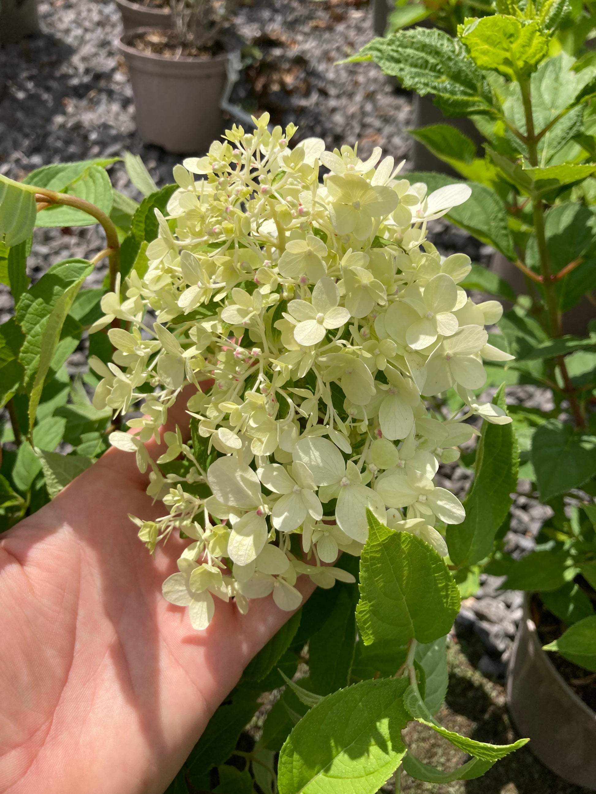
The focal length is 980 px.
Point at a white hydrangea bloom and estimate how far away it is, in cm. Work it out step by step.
Pixel: (292, 363)
Edge pixels: (245, 610), (320, 141)
Apparent size = sqrt((320 - 245)**2 + (610 - 141)**2) = 475 px
True size ~ 17.1 cm
Distance = focal length * true size / apparent size = 980 * 17.1 / 475 = 35.3 cm
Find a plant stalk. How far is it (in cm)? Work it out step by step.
Pixel: (546, 253)
Edge pixels: (520, 82), (579, 427)
Apparent size = sqrt((579 - 520)**2 + (427 - 82)**2) = 350 px
True size ~ 16.9 cm
Distance = focal length * true size / apparent size = 980 * 16.9 / 350 = 47.3 cm
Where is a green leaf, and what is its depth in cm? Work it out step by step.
Pixel: (486, 492)
Edge pixels: (467, 564), (504, 386)
Apparent size = sqrt((504 - 467)**2 + (564 - 386)**2) = 182 px
True size ~ 7.3 cm
Distance = focal length * true size / apparent size = 980 * 7.3 / 182 = 39.3 cm
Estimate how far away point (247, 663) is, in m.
0.41
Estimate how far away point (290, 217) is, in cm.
35.0
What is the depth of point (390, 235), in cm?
36.1
